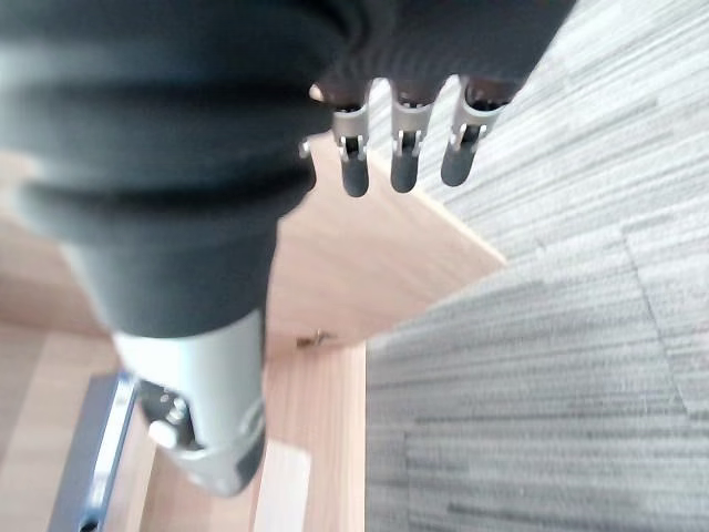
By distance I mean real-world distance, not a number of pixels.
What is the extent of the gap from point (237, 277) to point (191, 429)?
2.09 inches

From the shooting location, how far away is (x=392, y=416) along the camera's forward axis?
0.64 metres

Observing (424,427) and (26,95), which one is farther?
(424,427)

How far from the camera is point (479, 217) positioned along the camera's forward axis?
2.114 feet

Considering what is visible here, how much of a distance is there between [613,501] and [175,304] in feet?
1.80

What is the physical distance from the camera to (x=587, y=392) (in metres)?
0.45

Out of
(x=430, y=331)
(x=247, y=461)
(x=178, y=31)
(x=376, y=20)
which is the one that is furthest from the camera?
(x=430, y=331)

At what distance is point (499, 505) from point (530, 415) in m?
0.13

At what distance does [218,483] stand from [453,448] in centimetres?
50.8

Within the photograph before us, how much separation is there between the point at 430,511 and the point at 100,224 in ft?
2.07

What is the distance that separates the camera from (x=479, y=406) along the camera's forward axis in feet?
1.76

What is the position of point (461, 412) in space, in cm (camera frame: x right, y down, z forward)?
(19.5, 20.5, 55.2)

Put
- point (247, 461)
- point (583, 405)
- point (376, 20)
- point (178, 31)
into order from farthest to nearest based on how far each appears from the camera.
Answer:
point (583, 405) → point (247, 461) → point (376, 20) → point (178, 31)

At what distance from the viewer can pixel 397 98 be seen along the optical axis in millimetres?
133

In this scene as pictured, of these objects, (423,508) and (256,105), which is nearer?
(256,105)

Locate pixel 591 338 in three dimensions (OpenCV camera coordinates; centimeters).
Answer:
(33.6, 7.4, 46.6)

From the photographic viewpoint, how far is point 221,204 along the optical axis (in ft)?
0.19

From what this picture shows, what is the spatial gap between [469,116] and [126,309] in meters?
0.13

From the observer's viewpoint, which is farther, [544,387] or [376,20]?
[544,387]

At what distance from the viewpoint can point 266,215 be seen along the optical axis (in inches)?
2.55

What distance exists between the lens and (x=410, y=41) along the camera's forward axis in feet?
0.24

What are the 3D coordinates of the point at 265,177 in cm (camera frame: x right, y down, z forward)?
(-1.3, -1.9, 6.2)

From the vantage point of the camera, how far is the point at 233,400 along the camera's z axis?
0.314ft
